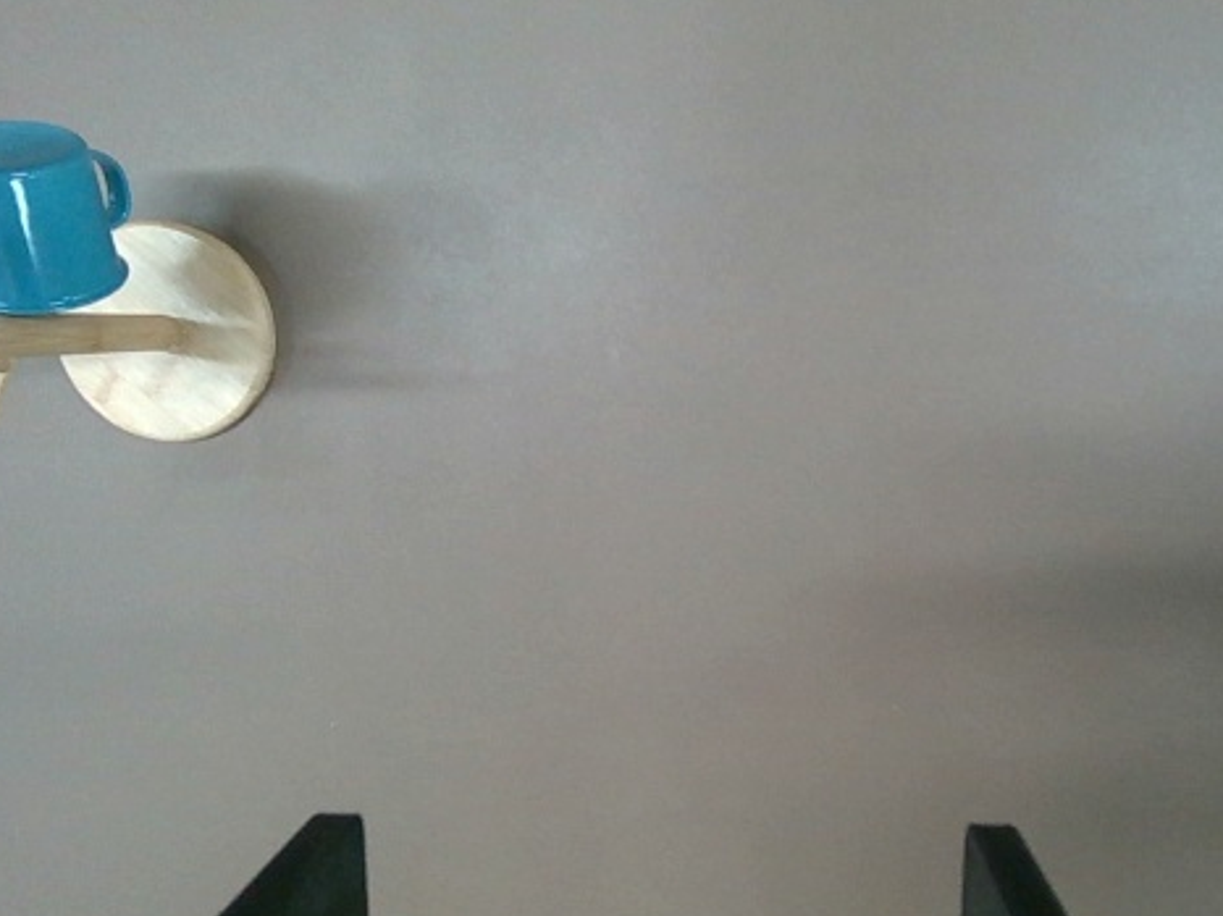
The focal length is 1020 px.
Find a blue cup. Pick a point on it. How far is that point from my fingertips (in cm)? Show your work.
Where the fingertips would meet: pixel (666, 881), depth: about 16.4 cm
Blue cup: pixel (30, 216), depth: about 45.5 cm
Ahead = object depth - fingertip depth = 45.5 - 16.4 = 29.1 cm
Right of the fingertips: about -30.6 cm
Down from the fingertips: about -18.9 cm
Total distance = sqrt(ahead^2 + right^2 + down^2) = sqrt(29.1^2 + (-30.6)^2 + (-18.9)^2) = 46.3 cm
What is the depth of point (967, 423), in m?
0.614
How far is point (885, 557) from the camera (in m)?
0.630
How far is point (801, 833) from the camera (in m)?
0.664
